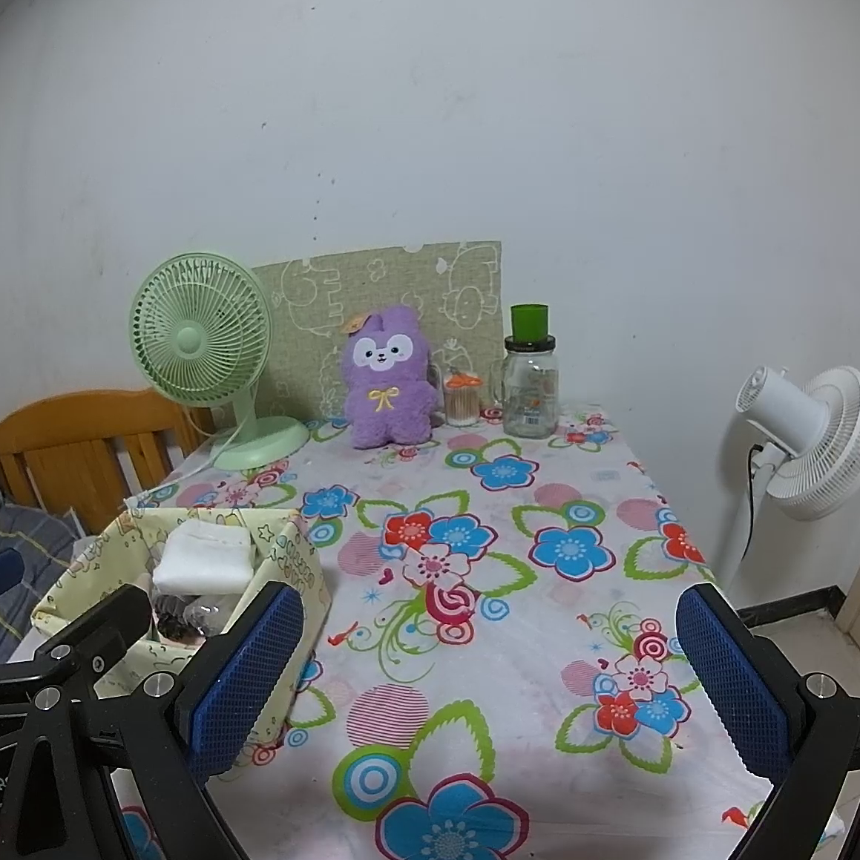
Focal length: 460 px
Suppose the white fan at pixel (827, 429) is moved to where the green desk fan at pixel (201, 312) now sits. Which way does it go in the image, left or right? Answer: left
Before grasping, the arm should get the white fan at pixel (827, 429) into the image centre. Should the camera yaw right or left? Answer: right
If the green desk fan at pixel (201, 312) were pushed straight toward the purple plush toy at pixel (386, 355), which way would it move from the camera's view, left or right? Answer: right
If only the left half of the picture were kept, would the white towel at pixel (205, 559) be cropped out? Answer: no
